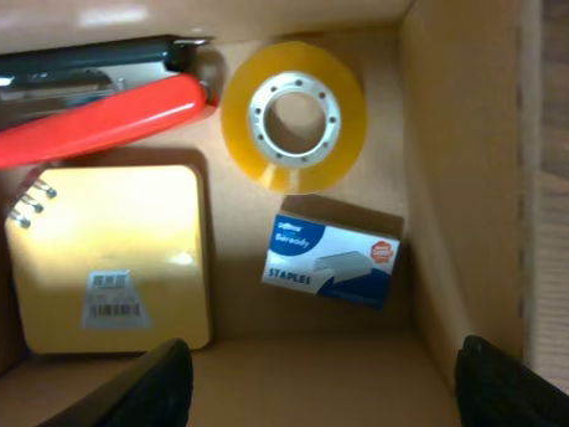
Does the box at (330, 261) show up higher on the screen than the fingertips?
yes
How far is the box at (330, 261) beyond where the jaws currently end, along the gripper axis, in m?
0.073 m
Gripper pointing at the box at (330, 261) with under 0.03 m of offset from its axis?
yes
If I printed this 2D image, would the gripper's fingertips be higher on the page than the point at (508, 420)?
yes
